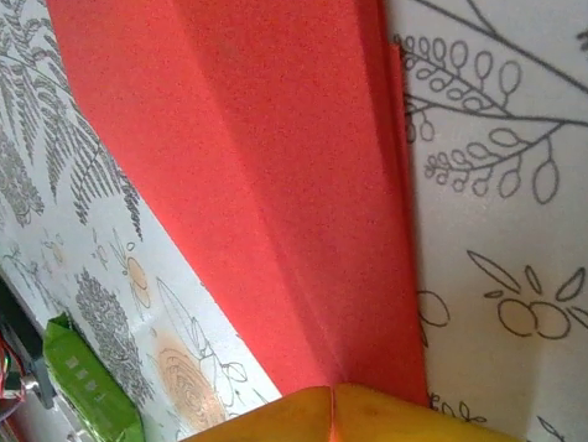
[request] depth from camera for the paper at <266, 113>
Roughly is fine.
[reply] approx. 8cm
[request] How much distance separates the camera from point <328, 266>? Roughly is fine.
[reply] approx. 8cm
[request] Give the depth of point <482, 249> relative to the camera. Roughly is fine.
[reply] approx. 6cm
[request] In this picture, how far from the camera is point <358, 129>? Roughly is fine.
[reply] approx. 6cm
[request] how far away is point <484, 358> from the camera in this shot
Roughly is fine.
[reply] approx. 6cm
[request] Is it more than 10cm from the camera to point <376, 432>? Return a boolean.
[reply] false
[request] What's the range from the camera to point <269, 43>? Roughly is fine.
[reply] approx. 7cm
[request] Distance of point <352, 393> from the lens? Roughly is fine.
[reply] approx. 8cm
